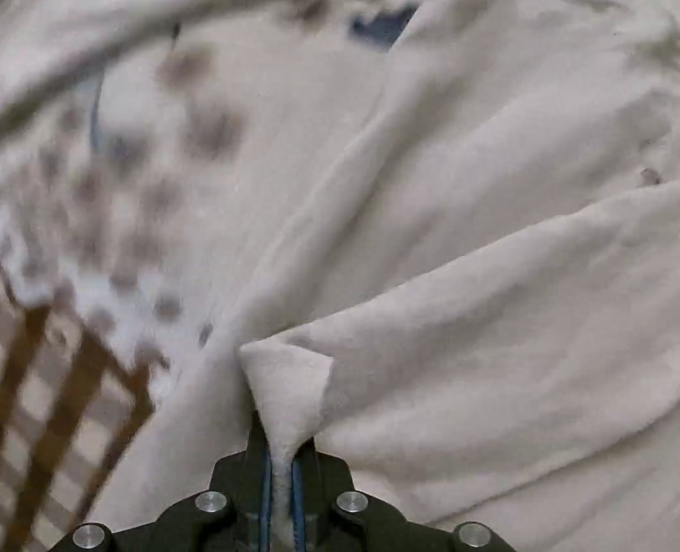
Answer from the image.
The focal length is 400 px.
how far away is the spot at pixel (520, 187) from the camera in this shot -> 0.121 metres
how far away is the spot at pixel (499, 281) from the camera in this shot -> 0.112 metres
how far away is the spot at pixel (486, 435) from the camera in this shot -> 0.109 metres
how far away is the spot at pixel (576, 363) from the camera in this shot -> 0.116 metres
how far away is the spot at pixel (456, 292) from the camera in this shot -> 0.112 metres
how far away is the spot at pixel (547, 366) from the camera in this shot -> 0.115 metres
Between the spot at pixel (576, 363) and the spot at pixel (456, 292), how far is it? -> 0.054 metres
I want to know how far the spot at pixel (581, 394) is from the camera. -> 0.114 metres
